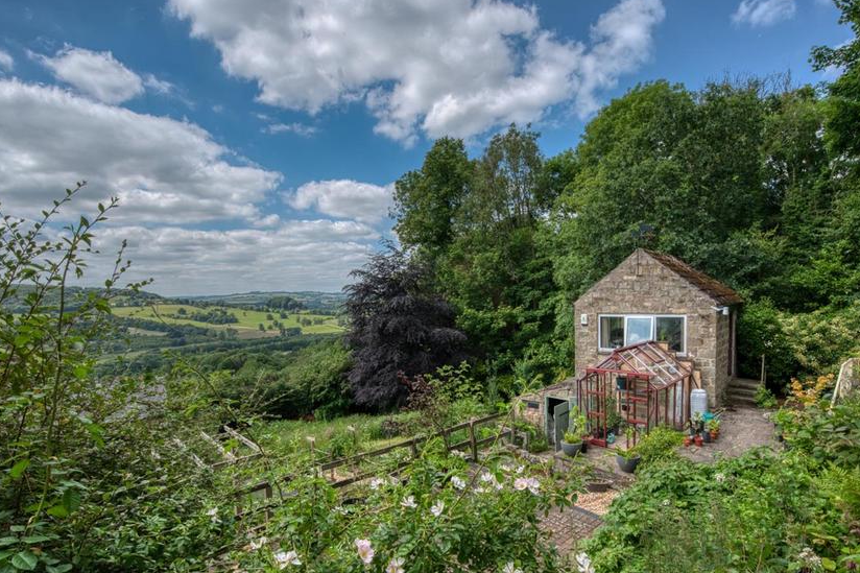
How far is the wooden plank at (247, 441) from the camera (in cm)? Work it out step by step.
Endpoints: (224, 427), (265, 453)
Actual size ≈ 27.4 cm
Apparent size = √((265 - 224)² + (453 - 427)²) = 49 px
Focal length ≈ 410 px
Distance from the camera = focal length × actual size / apparent size = 410 × 27.4 / 49 = 229.3 cm
